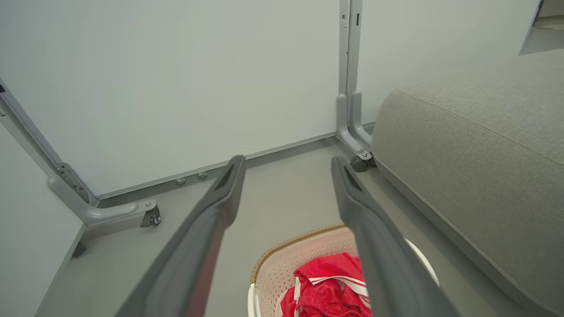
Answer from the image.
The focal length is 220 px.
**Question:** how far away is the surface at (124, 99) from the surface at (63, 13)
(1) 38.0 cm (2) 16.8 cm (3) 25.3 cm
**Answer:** 3

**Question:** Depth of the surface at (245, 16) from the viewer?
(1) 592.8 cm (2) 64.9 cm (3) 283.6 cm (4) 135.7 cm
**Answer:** 2

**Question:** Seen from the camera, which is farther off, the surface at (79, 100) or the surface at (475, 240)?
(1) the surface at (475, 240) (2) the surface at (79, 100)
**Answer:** 2

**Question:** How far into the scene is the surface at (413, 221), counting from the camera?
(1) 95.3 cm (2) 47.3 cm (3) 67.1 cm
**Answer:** 3

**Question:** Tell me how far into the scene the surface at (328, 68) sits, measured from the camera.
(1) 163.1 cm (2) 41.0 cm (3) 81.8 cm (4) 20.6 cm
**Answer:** 3

